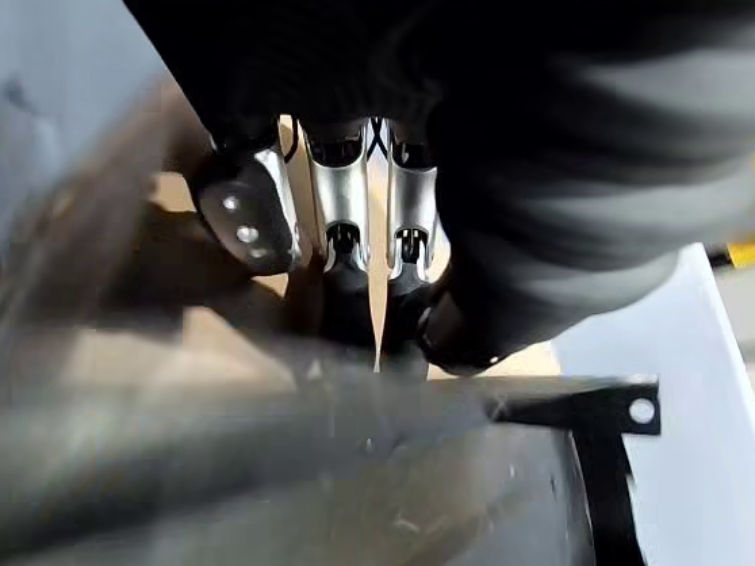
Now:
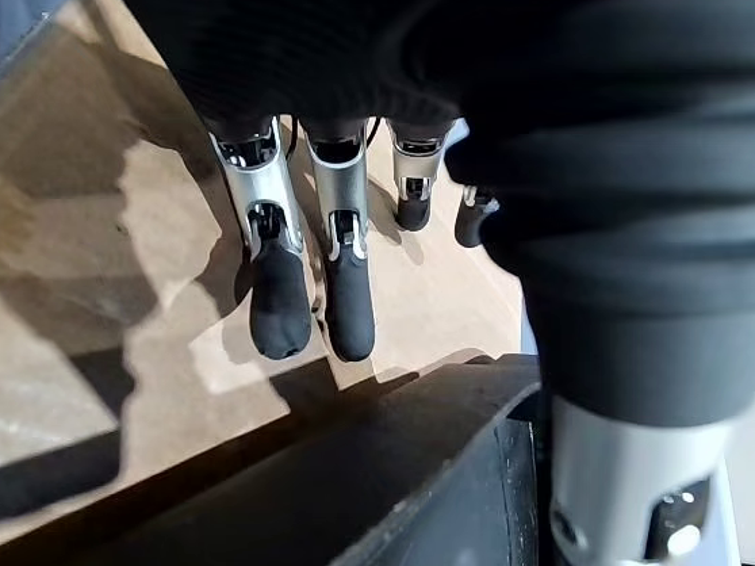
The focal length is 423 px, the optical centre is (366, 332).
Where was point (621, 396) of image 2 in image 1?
on the gripper
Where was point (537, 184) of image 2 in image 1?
on the gripper
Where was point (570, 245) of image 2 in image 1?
on the gripper
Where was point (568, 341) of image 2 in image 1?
on the gripper
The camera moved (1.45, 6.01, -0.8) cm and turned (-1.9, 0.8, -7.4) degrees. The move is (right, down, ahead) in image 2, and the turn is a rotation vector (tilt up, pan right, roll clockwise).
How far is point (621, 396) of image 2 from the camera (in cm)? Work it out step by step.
Match in image 1: it moves with the camera, so can't triangulate
Estimated depth ≈ 5.6 cm
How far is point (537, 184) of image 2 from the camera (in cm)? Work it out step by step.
Match in image 1: it moves with the camera, so can't triangulate
Estimated depth ≈ 5.7 cm
